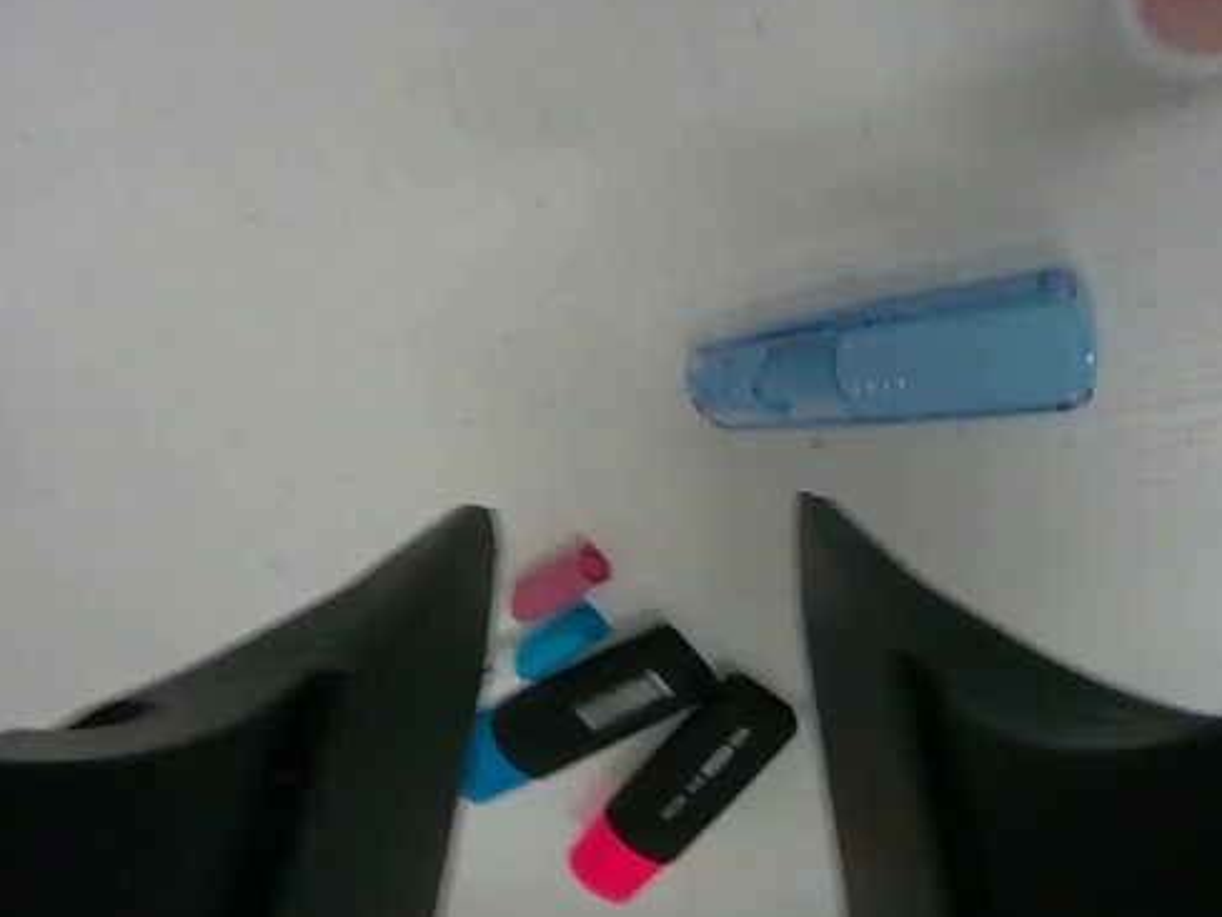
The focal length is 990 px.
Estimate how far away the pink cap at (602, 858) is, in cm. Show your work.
Physical span ≈ 2.3 cm
Opposite edges: (580, 840), (640, 889)
Span in pixels = √((640 − 580)² + (889 − 840)²) = 77 px
Distance from the camera = focal length × physical span ÷ span in pixels = 990 × 2.3 ÷ 77 = 29.6 cm
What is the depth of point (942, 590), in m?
0.23
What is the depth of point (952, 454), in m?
0.21
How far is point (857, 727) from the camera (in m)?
0.09
